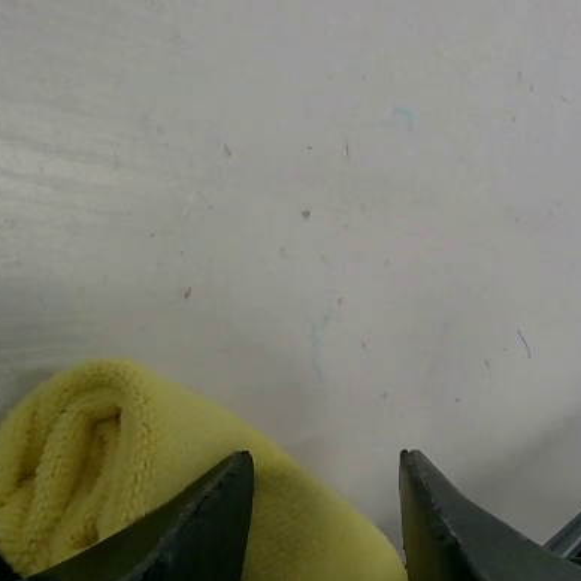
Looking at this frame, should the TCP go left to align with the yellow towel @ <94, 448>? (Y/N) Y.
